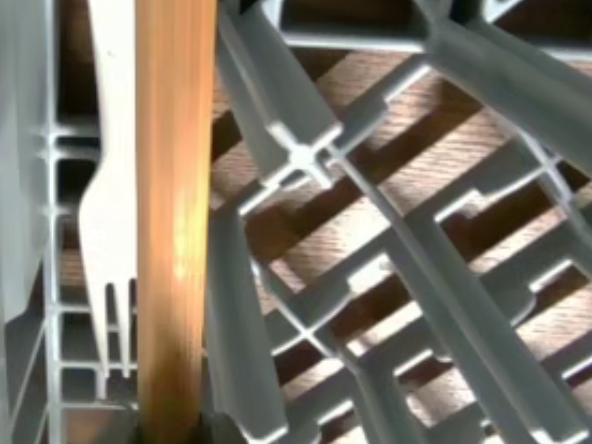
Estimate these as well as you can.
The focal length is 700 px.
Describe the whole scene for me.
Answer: This is a close-up view looking down into a grey plastic rack with an open grid of slats. A white fork and an orange-brown wooden stick run up and down the left side of the view. A wood-grained surface shows through the gaps.
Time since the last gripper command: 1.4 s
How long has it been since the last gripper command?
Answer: It has been 1.4 s since the last gripper command.
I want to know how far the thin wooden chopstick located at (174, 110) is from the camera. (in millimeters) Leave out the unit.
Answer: 73
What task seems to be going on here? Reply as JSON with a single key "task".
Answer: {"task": "placing or picking up utensils in a rack"}
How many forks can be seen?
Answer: There is one fork.
